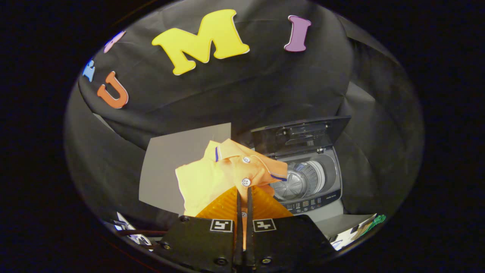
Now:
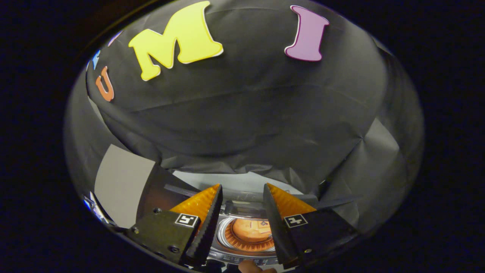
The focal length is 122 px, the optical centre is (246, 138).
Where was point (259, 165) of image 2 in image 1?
hidden
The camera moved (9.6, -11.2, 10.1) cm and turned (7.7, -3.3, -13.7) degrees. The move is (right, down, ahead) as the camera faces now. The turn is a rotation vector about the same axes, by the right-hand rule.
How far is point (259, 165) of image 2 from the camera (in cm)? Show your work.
In image 1: hidden, so can't triangulate
Estimated depth ~ 105.2 cm
